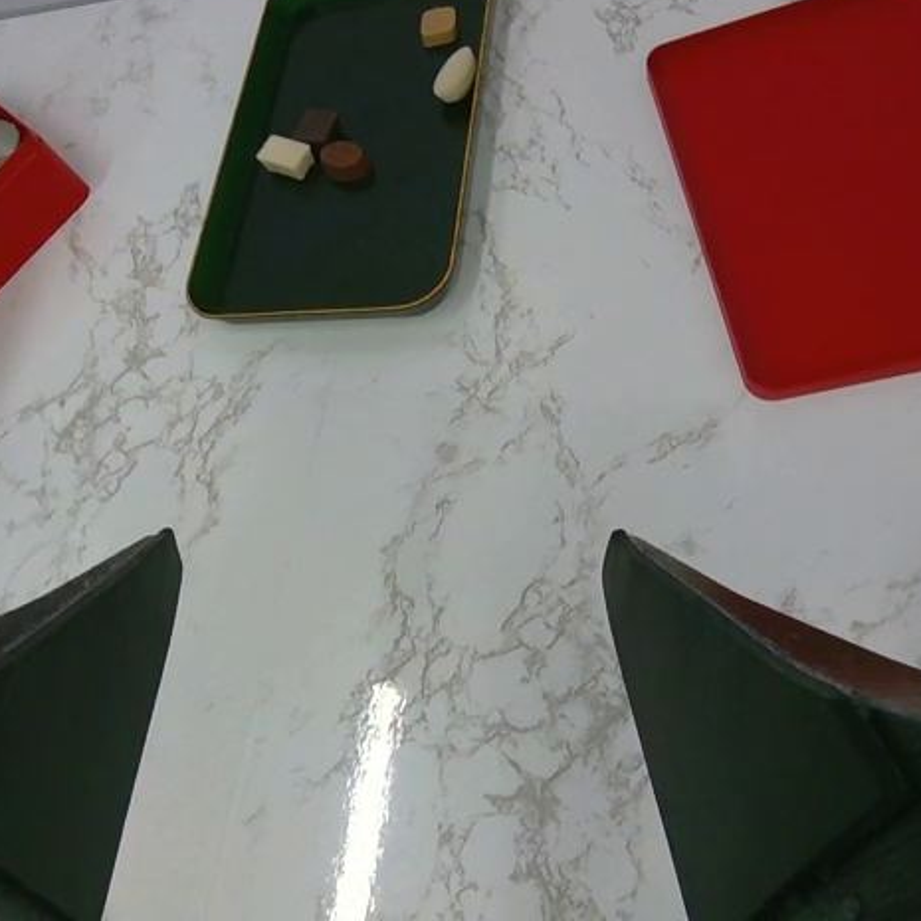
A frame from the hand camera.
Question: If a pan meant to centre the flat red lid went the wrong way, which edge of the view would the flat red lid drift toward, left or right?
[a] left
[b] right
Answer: [b]

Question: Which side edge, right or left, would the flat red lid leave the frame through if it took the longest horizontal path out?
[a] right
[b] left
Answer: [b]

